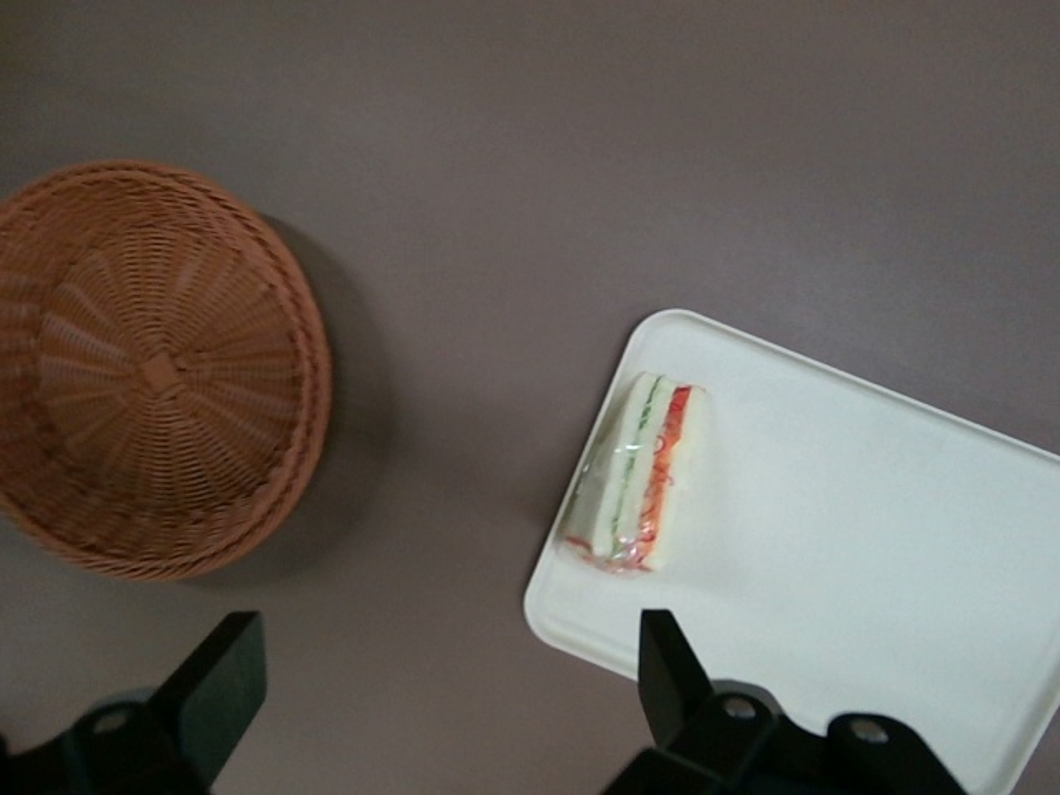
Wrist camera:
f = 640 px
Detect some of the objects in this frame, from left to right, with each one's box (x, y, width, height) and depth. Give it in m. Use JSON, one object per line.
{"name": "brown wicker basket", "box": [0, 161, 331, 419], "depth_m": 0.486}
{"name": "white rectangular tray", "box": [525, 310, 535, 485], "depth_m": 0.458}
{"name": "wrapped sandwich", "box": [565, 373, 141, 198], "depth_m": 0.461}

